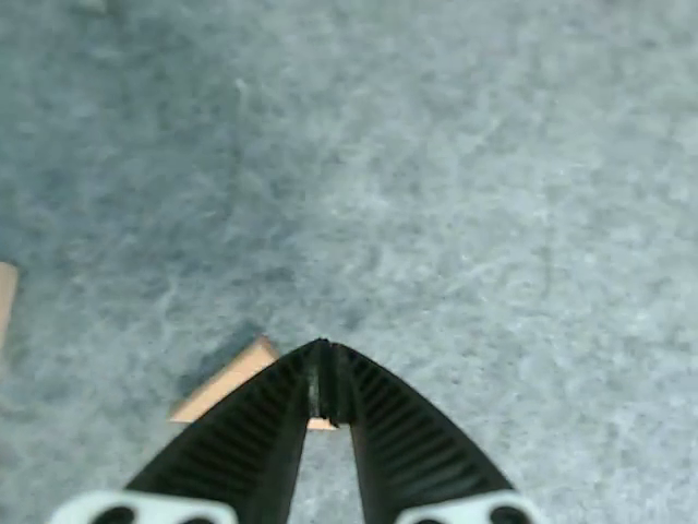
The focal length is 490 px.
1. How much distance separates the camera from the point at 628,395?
The scene depth at the point at 628,395 is 6.2 inches.
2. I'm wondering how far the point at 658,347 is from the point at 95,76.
The estimated distance from the point at 658,347 to the point at 95,76 is 7.2 inches.
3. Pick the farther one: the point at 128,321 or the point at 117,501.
When the point at 128,321 and the point at 117,501 are compared by camera distance, the farther is the point at 128,321.
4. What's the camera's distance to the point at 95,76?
The point at 95,76 sits 5.2 inches from the camera.
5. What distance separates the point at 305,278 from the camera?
Looking through the camera, the point at 305,278 is about 5.6 inches away.
